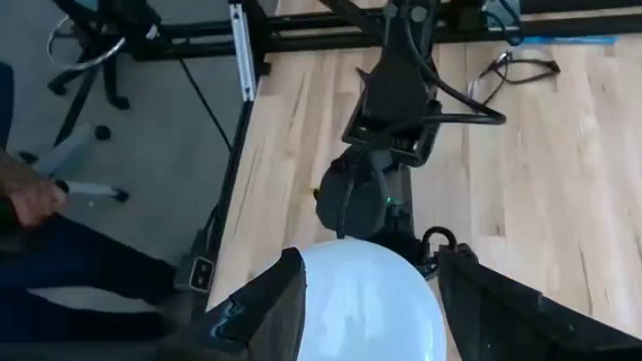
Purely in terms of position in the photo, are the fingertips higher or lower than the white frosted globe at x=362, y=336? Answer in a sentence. The fingertips are higher in the photo.
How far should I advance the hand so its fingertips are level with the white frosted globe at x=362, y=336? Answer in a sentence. Depth-wise, along the approach, the white frosted globe at x=362, y=336 lies in front of the fingers by 4.5 centimetres.
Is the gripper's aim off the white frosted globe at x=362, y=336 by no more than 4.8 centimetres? no
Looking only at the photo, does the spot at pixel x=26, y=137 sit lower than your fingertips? No.
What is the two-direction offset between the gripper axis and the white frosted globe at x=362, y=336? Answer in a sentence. The sideways and vertical offset from the gripper's axis to the white frosted globe at x=362, y=336 is 0.1 centimetres to the left and 6.5 centimetres down.
